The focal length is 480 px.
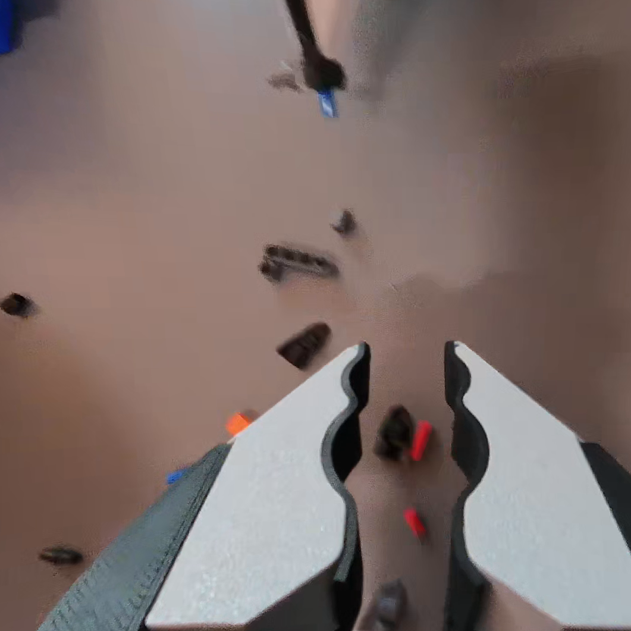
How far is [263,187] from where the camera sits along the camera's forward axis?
0.789 ft

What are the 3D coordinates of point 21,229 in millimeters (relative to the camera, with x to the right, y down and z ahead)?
(-137, -36, 276)

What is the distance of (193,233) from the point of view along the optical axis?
0.803 ft

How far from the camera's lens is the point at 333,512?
0.247 feet

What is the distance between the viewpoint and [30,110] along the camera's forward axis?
0.968 feet

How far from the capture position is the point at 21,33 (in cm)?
31.1

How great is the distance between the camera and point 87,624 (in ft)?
0.209

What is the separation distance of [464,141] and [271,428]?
6.67 inches

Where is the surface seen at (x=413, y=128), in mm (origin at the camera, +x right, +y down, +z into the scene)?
(46, -80, 225)

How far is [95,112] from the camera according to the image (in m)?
0.282

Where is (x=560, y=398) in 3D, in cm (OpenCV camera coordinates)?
(9.6, 3.2, 17.1)

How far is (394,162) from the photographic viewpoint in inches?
8.78

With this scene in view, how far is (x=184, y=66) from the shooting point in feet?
0.896
